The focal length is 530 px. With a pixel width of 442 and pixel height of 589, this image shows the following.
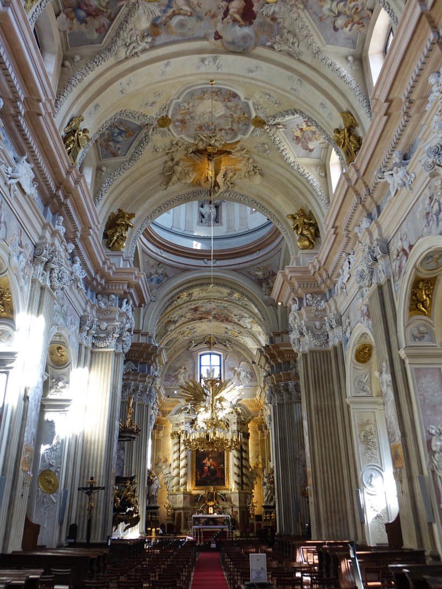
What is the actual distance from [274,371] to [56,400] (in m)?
11.3

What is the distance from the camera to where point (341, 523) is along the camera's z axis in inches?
487

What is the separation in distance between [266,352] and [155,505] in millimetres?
11700

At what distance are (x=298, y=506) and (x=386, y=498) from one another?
770 centimetres

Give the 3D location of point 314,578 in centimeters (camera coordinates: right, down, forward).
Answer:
(139, 422, 790)

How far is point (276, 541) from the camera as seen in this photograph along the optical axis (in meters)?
17.4

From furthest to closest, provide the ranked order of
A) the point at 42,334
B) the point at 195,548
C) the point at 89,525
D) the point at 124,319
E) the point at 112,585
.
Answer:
the point at 195,548, the point at 124,319, the point at 89,525, the point at 42,334, the point at 112,585

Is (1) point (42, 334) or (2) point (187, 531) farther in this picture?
(2) point (187, 531)

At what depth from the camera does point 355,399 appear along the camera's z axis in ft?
41.8

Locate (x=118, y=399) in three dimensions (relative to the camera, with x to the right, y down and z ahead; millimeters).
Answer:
(-2739, 2810, 14191)

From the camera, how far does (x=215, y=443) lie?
76.3 feet

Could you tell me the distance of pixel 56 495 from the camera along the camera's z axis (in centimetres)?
1165

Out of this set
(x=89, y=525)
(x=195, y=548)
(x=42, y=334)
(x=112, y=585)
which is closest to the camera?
(x=112, y=585)

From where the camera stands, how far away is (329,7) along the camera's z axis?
1092 cm

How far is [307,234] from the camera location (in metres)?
15.6

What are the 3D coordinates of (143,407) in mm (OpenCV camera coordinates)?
(-3132, 4581, 21481)

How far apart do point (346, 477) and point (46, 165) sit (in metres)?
9.68

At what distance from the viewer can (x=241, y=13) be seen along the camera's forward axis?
37.8 feet

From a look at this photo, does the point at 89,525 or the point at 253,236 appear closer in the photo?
the point at 89,525

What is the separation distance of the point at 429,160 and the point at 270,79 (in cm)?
658

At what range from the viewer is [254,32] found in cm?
1190

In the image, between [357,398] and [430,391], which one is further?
[357,398]

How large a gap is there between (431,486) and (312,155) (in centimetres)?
979
